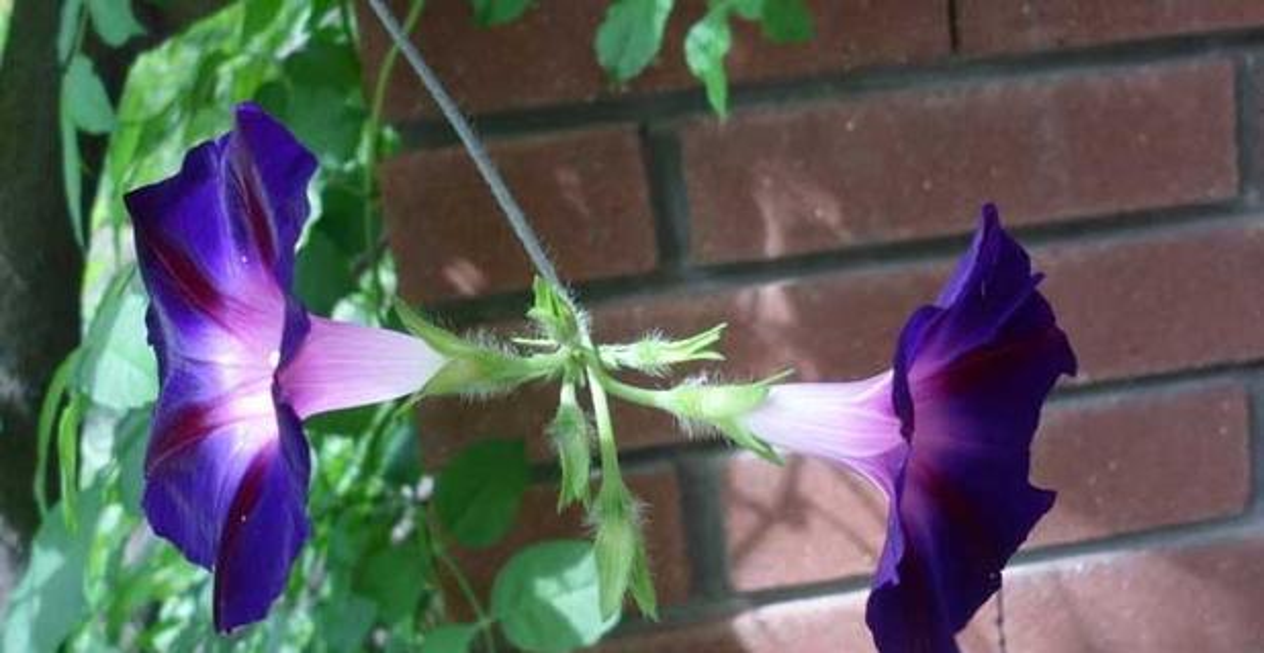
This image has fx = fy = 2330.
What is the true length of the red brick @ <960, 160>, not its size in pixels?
about 0.188 metres

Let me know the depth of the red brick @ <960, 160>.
about 0.798 metres

